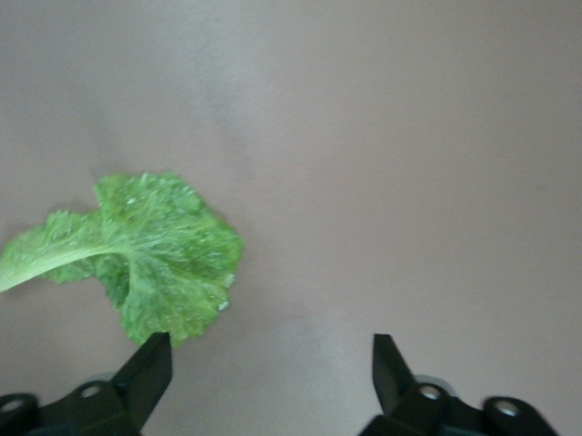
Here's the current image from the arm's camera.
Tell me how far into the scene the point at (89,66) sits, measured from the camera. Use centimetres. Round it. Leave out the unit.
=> 25
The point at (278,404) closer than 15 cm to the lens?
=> no
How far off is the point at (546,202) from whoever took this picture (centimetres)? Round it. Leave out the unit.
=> 34
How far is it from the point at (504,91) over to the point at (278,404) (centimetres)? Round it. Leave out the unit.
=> 34
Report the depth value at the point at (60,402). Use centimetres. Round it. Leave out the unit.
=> 11
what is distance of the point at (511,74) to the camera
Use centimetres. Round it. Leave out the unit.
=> 31
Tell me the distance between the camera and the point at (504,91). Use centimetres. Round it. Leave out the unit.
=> 31
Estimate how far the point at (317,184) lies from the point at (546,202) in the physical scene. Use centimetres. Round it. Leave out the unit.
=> 23
